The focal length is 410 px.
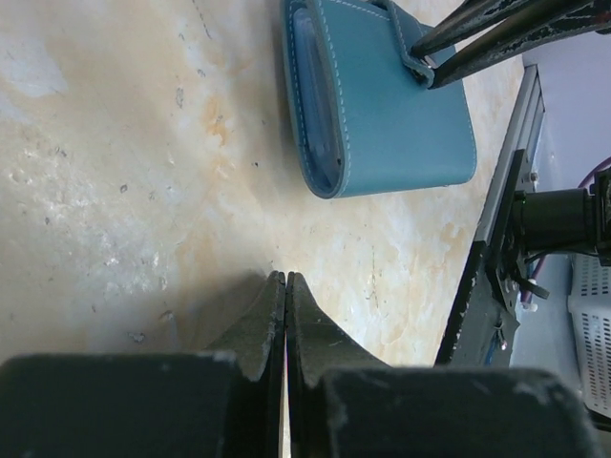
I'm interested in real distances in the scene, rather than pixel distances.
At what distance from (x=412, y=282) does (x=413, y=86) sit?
0.12 meters

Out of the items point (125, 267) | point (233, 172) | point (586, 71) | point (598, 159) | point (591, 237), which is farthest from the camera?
point (598, 159)

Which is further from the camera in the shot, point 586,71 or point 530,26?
point 586,71

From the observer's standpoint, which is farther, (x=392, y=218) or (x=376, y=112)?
(x=392, y=218)

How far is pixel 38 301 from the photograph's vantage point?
0.298 ft

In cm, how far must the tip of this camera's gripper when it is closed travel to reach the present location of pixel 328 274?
3.7

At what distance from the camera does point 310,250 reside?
0.564 ft

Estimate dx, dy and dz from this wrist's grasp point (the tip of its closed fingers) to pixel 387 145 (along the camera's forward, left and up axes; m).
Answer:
(0.004, -0.037, 0.050)

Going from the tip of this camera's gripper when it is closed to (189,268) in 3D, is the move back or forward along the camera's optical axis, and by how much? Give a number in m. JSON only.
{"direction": "back", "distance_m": 0.025}

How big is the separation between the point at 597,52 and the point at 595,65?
0.02 metres

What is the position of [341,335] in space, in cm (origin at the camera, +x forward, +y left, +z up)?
(9.1, -0.8, -2.3)

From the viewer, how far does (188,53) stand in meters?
0.13

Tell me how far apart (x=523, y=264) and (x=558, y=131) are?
380mm

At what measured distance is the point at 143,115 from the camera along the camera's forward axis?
0.11 meters

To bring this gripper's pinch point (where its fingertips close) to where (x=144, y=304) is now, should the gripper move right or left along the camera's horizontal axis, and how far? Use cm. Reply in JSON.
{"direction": "left", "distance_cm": 3.7}

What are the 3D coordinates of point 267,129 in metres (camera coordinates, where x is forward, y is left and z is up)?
(0.155, 0.014, 0.038)

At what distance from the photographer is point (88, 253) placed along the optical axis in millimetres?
100

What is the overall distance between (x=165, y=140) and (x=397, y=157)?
8.5 centimetres

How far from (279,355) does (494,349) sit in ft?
1.09

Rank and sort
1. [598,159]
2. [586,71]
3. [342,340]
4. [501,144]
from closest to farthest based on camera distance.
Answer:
[342,340], [501,144], [586,71], [598,159]

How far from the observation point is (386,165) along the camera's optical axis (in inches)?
6.01

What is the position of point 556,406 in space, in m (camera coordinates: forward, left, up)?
(0.032, -0.019, -0.013)

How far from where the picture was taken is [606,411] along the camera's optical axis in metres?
0.78

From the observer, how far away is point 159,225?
11.7 centimetres

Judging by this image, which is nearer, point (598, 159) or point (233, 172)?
point (233, 172)

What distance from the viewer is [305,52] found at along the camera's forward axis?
0.15 m

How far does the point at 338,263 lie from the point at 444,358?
0.15m
